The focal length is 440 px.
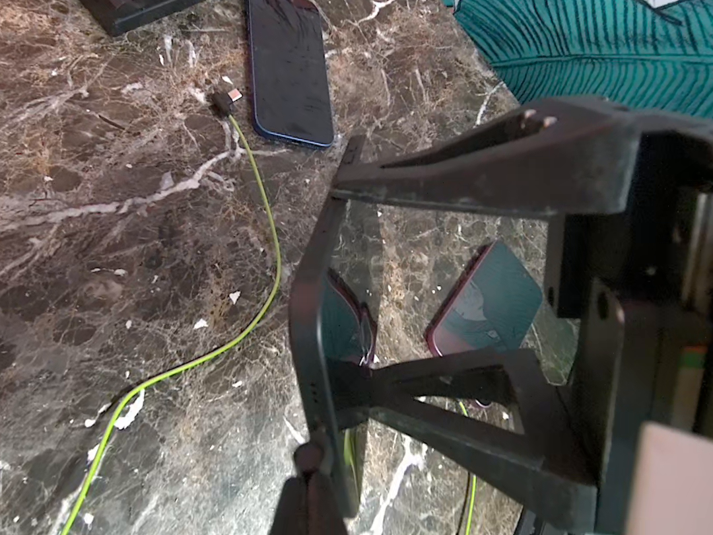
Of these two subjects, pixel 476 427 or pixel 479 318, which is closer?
pixel 476 427

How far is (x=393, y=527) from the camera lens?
29.3 cm

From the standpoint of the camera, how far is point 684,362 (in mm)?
120

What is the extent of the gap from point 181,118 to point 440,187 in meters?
0.241

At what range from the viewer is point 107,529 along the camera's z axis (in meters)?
0.205

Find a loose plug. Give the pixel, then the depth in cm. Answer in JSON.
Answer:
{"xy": [227, 98], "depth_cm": 31.7}

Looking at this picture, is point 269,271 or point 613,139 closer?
point 613,139

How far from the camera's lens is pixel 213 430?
0.247m

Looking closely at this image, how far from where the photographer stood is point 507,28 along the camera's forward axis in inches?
23.87

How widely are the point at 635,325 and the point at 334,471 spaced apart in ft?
0.265

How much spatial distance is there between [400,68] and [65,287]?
0.376m

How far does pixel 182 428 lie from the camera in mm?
237

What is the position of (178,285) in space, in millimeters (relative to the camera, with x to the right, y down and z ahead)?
(-109, 10, 260)

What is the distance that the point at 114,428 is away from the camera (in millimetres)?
218

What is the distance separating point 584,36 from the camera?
1.865ft

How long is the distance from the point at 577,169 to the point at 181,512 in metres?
0.230

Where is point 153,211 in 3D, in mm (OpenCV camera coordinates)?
(-129, -34, 265)

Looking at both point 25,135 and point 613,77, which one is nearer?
point 25,135
